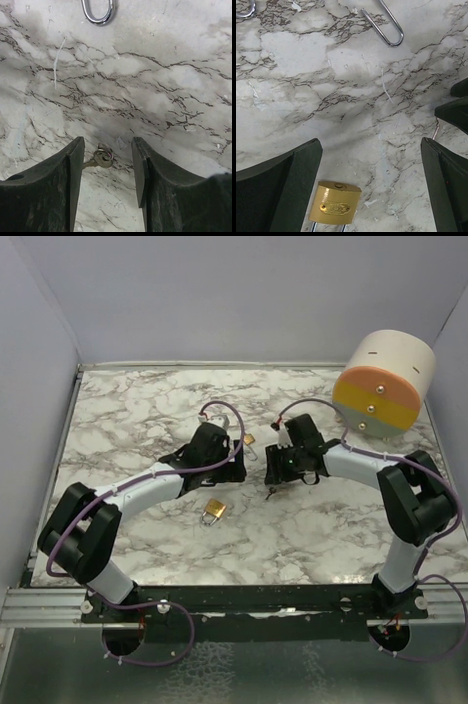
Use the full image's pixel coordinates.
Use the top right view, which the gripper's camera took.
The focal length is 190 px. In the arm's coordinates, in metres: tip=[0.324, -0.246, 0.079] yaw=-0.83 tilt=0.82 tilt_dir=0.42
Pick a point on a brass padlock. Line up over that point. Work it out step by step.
Brass padlock: at (335, 204)
Where the gripper would land: (354, 129)
Gap right in the image ≈ -0.024 m
Gap up in the image ≈ -0.076 m
Image right, in the arm's axes = (cos(yaw), sin(yaw)) = (cos(-0.83), sin(-0.83)) = (0.675, -0.738)
Image up, in the arm's axes = (-sin(yaw), cos(yaw)) = (0.738, 0.675)
Move = gap right × image right + gap up × image up = -0.024 × (0.675, -0.738) + (-0.076) × (0.738, 0.675) = (-0.072, -0.034) m
New position = tip + move = (0.324, -0.246) + (-0.072, -0.034) = (0.252, -0.280) m
Length of the move = √((-0.072)² + (-0.034)²) = 0.080 m
Lined up before the move (within 0.02 m)? 0.080 ≥ 0.02, so no
